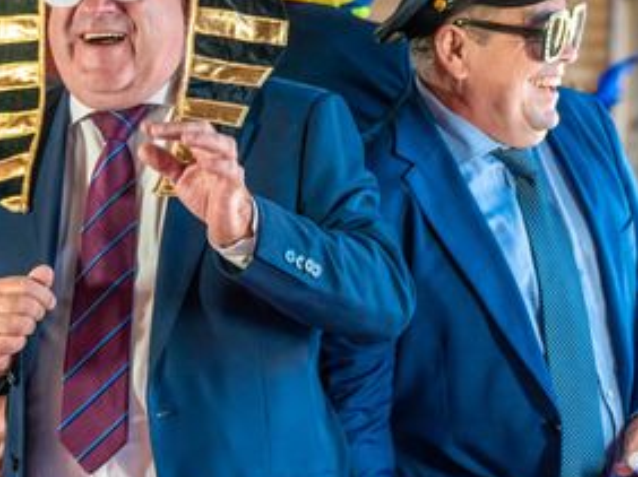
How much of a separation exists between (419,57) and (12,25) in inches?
23.8

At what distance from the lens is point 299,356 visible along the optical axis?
212 cm

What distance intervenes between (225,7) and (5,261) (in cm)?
40

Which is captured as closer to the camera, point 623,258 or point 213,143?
point 213,143

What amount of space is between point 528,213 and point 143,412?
64 centimetres

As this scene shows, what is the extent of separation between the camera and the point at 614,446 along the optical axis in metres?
2.48

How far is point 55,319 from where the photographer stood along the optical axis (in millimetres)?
2166

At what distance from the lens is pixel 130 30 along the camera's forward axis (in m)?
2.08

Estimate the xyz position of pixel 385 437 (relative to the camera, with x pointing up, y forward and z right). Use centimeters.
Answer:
(-25, 234, 8)

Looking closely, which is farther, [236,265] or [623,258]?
[623,258]

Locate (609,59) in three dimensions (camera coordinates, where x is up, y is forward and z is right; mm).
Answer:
(775, 8181, 1261)

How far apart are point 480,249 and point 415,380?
186mm

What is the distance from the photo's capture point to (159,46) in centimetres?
208

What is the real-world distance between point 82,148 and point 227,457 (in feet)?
1.38

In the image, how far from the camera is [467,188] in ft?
7.91

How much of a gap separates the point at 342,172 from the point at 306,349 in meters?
0.20

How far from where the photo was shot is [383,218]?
7.63 feet

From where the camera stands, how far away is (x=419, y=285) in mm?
2371

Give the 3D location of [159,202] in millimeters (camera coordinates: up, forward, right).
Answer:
(41, 2131, -181)

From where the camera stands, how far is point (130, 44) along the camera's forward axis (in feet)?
6.84

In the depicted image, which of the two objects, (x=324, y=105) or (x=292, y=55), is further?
(x=292, y=55)
